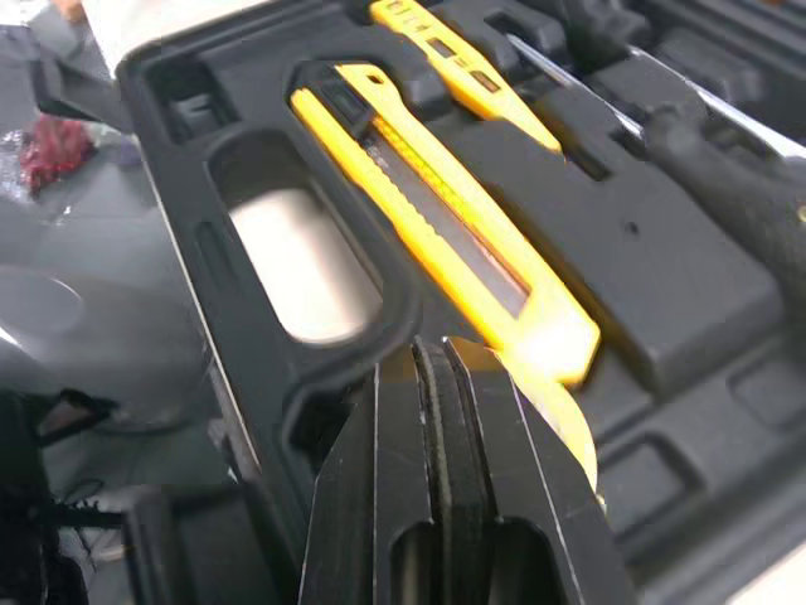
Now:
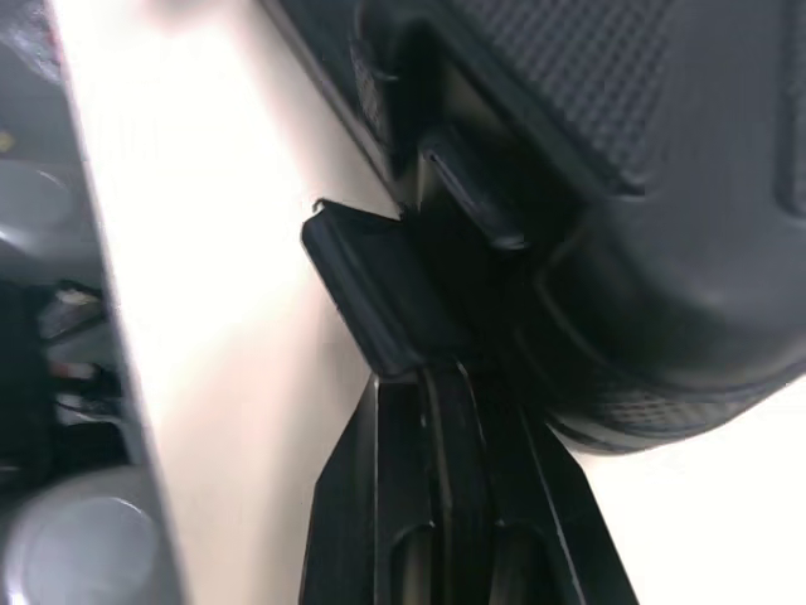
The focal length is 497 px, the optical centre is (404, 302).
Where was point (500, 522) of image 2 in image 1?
on the gripper
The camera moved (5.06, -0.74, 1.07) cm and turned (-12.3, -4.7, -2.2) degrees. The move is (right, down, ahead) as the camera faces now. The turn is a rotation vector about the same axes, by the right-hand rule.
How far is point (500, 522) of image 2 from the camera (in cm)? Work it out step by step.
Match in image 1: it moves with the camera, so can't triangulate
Depth by eye ~ 5.5 cm
